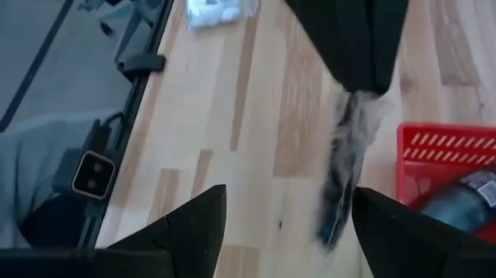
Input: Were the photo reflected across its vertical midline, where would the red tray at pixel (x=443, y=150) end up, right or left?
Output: left
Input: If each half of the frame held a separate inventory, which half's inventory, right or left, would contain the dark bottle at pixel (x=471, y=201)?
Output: right
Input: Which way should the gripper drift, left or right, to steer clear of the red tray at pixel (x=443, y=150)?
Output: left
